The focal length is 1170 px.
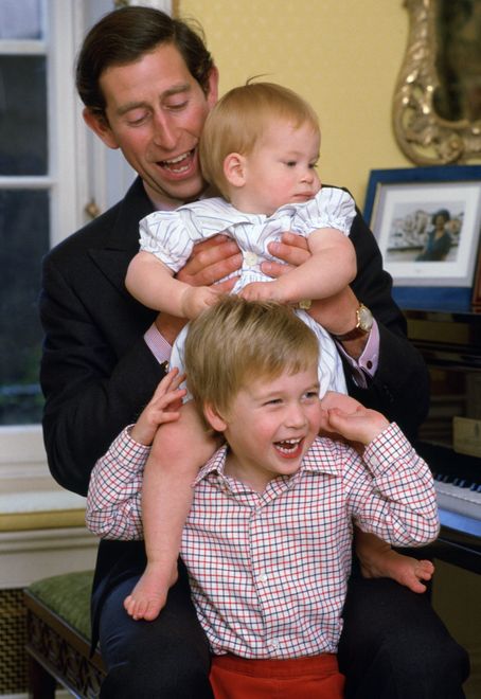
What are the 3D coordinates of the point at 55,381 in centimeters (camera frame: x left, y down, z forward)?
(37, 6, 236)

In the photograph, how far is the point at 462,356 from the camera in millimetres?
2555

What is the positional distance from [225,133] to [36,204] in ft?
5.37

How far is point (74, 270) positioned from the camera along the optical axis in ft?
7.79

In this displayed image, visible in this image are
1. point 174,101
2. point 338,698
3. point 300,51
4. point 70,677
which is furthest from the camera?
point 300,51

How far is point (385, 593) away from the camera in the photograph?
78.1 inches

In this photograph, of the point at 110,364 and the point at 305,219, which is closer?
the point at 305,219

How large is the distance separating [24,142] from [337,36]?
985mm

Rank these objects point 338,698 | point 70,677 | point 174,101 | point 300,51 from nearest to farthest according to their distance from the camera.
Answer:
1. point 338,698
2. point 174,101
3. point 70,677
4. point 300,51

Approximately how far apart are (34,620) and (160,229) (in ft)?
4.49

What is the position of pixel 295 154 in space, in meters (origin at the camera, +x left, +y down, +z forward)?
(-0.09, -0.33, 2.00)

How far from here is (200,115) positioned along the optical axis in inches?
90.6

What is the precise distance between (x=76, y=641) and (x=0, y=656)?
88cm

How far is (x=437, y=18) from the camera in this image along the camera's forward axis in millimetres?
3369

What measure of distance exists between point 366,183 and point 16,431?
129 centimetres

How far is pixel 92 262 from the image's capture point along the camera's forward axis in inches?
93.5

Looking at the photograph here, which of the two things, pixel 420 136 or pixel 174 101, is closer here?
pixel 174 101

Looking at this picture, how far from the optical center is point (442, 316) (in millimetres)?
2549

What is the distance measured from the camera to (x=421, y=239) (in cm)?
321

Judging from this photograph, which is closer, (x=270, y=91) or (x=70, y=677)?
(x=270, y=91)

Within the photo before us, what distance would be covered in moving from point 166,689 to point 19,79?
2233mm

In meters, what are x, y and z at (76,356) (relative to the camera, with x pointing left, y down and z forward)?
(0.32, 0.01, 2.32)

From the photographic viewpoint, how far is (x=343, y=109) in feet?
11.3
